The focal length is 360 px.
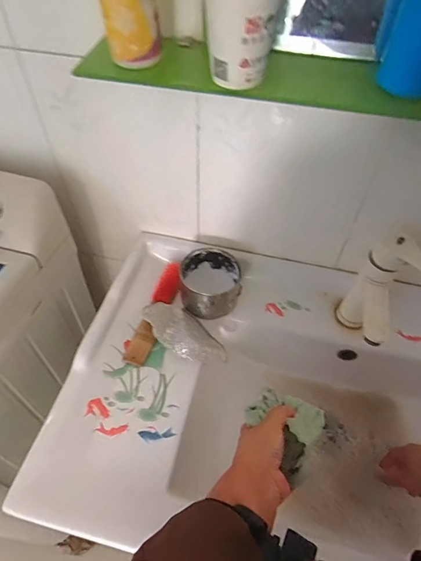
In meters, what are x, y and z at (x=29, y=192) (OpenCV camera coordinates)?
(-0.277, -0.136, 0.553)

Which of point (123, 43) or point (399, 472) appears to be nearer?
point (123, 43)

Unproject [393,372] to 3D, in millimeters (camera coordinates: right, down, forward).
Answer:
(311, 157, 612)

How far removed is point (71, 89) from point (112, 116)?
6.2 cm

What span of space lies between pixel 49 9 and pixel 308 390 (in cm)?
68.8

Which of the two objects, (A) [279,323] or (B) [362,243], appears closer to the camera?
(B) [362,243]

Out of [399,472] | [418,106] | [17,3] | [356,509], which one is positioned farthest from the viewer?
[356,509]

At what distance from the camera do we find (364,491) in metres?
0.57

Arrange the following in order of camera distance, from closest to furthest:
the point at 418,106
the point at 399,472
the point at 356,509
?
the point at 418,106 → the point at 399,472 → the point at 356,509

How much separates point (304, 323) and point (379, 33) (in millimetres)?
418

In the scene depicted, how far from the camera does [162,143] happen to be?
541 millimetres

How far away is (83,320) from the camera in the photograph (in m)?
0.74

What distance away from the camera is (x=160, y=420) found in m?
0.51

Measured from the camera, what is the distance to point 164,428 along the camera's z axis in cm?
50.3

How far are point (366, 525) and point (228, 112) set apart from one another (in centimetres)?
62.6

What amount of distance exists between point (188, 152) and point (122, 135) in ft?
0.35

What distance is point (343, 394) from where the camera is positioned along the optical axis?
2.156 ft

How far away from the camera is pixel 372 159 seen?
44.5cm

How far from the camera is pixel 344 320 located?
0.61 m

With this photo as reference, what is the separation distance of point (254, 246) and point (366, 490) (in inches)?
17.26

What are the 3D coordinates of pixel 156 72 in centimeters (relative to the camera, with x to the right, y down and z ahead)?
(-6.2, -23.9, 41.3)

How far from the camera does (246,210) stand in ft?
2.03

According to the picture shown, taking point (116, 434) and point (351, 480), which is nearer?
point (116, 434)
